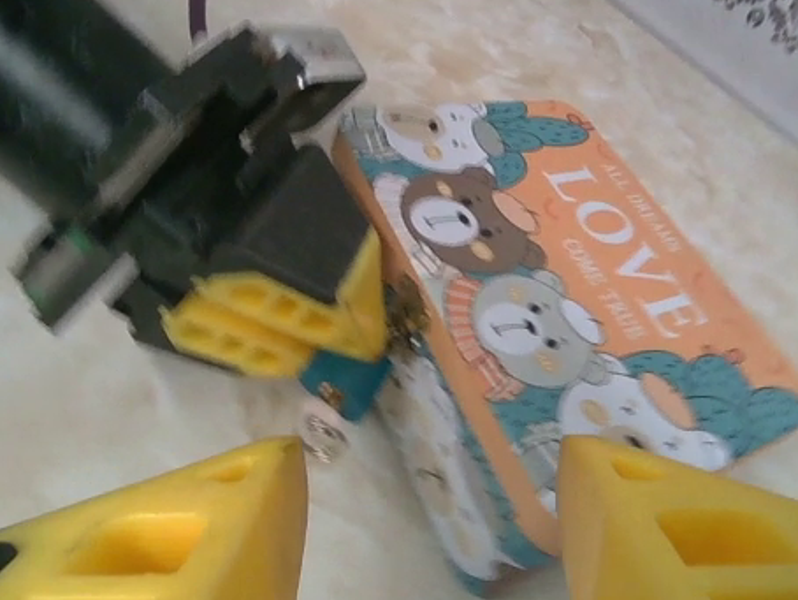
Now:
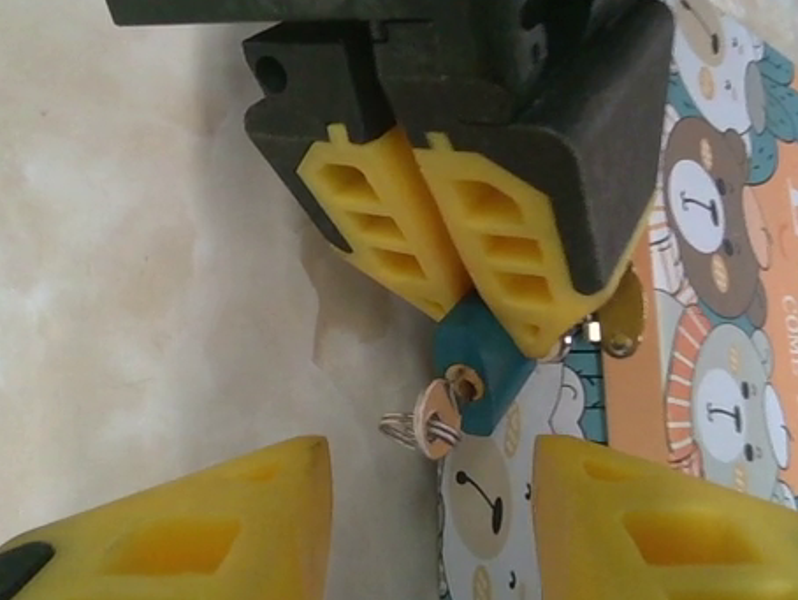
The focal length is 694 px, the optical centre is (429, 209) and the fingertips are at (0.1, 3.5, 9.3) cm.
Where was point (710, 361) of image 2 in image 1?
[488, 302]
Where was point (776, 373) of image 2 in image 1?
[569, 290]
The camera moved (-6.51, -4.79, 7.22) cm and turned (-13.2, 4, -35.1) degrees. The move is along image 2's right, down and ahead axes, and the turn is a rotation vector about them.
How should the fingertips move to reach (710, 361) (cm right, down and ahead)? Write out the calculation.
In image 1: (488, 302)
Lens distortion: small
Without the rotation = (488, 302) rotated by (13.2, -4, 35.1) degrees = (426, 154)
Parallax in x = 426 - 710 = -284 px
Pixels from centre = 426 - 429 = -3 px
Depth = (focal length * move right - pixels from centre * move ahead) / parallax = (694 * (-6.51) - (-3) * 7.22) / (-284) = (-4517.94 - (-21.66)) / (-284) = -4496.28 / (-284) = 15.8 cm
Right of the camera = (x - centre x) * depth / focal length = (710 - 429) * 15.8 / 694 = 6.4 cm
Down from the camera = (y - centre y) * depth / focal length = (361 - 209) * 15.8 / 694 = 3.5 cm
From the fingertips = (right, down, depth) - fingertips = (6.4, 3.5, 15.8) - (0.1, 3.5, 9.3) = (6.3, 0.0, 6.5) cm
Would the fingertips close on that exact spot? no
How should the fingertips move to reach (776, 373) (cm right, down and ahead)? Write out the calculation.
In image 1: (569, 290)
Lens distortion: small
Without the rotation = (569, 290) rotated by (13.2, -4, 35.1) degrees = (497, 189)
Parallax in x = 497 - 776 = -279 px
Pixels from centre = 497 - 429 = 68 px
Depth = (focal length * move right - pixels from centre * move ahead) / parallax = (694 * (-6.51) - 68 * 7.22) / (-279) = (-4517.94 - 490.96) / (-279) = -5008.9 / (-279) = 18.0 cm
Right of the camera = (x - centre x) * depth / focal length = (776 - 429) * 18.0 / 694 = 9.0 cm
Down from the camera = (y - centre y) * depth / focal length = (373 - 209) * 18.0 / 694 = 4.3 cm
From the fingertips = (right, down, depth) - fingertips = (9.0, 4.3, 18.0) - (0.1, 3.5, 9.3) = (8.9, 0.8, 8.7) cm
Would the fingertips close on that exact spot? no
